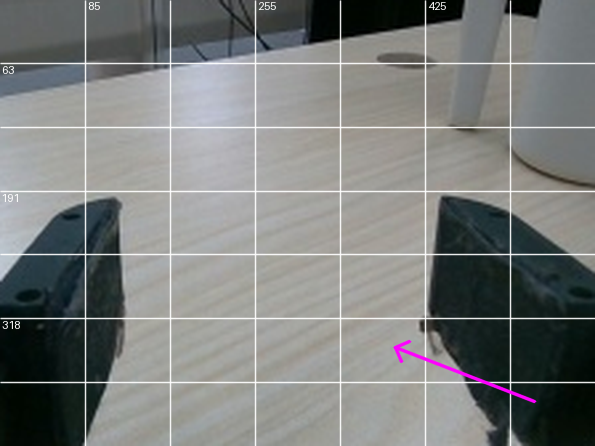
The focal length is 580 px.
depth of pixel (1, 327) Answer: It's roughly 2.6 inches from the lens.
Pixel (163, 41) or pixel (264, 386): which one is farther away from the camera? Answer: That's pixel (163, 41).
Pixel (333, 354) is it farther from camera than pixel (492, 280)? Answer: Yes
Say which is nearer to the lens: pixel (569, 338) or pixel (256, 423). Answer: Closer: pixel (569, 338)
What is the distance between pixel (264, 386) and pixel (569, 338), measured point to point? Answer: Approximately 4.6 inches.
